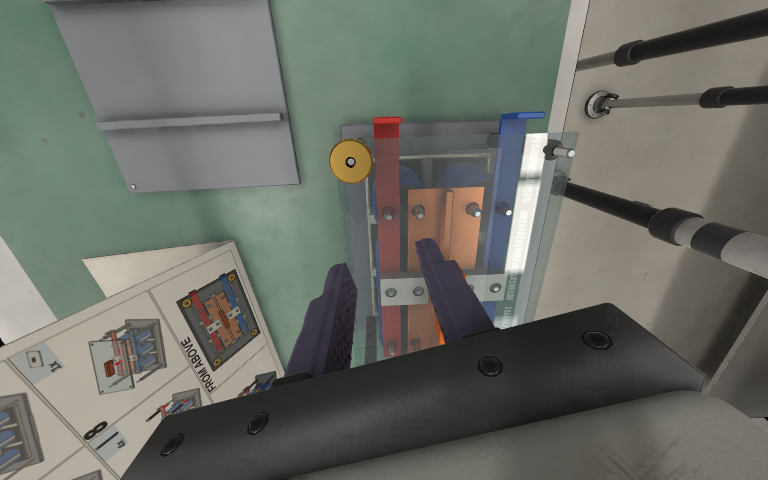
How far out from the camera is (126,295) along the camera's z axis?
247mm

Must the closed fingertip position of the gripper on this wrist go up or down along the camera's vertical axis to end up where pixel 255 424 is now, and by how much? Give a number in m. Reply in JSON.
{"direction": "down", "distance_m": 0.024}

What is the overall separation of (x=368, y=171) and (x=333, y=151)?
2.4 cm

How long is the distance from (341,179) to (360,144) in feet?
0.080

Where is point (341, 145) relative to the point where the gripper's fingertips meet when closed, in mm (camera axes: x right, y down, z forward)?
(-26, -72, 12)

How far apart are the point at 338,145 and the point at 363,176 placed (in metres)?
0.024

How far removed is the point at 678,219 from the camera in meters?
0.440

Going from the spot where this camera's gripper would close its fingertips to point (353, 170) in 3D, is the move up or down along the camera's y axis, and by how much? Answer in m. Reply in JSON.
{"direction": "up", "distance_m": 0.058}

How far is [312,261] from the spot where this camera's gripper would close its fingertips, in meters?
0.221

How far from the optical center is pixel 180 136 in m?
0.281

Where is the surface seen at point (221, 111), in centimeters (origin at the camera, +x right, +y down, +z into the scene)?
(-16.3, -12.9, 27.3)

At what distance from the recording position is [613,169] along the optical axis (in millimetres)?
1164

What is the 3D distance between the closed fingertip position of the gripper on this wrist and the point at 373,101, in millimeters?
202

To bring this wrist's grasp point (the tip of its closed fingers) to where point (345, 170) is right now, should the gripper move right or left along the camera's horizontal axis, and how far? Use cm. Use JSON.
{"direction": "left", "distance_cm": 2.5}

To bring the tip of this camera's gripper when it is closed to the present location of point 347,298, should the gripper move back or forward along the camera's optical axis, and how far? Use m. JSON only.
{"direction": "back", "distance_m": 0.020}

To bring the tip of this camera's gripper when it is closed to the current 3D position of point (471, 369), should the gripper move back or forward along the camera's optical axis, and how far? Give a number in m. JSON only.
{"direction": "back", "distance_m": 0.097}

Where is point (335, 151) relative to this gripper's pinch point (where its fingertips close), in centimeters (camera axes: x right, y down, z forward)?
(-3.0, -6.9, 1.3)

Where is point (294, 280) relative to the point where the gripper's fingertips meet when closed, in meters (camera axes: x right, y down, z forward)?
(-0.120, 0.039, 0.210)

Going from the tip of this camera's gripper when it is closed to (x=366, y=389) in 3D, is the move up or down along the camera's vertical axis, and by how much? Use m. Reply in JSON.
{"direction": "down", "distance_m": 0.017}

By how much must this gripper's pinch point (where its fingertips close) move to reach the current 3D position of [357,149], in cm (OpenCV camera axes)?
(-1.7, -7.0, 1.3)
